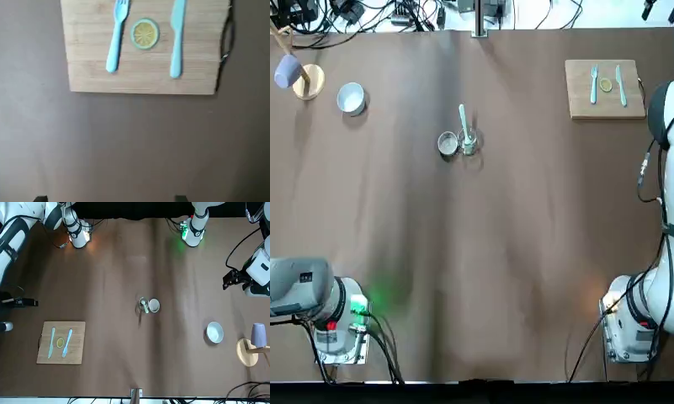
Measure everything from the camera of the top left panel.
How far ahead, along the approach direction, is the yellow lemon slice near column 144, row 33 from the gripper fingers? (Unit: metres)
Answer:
around 0.315 metres
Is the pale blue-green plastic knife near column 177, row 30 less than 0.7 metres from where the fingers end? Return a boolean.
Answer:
true
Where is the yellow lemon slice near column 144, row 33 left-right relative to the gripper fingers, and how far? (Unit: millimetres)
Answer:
49 millimetres to the right
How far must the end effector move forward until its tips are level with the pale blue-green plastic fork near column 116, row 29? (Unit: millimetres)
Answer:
around 316 millimetres
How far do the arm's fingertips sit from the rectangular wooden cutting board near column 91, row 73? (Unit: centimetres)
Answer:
around 38.1 centimetres
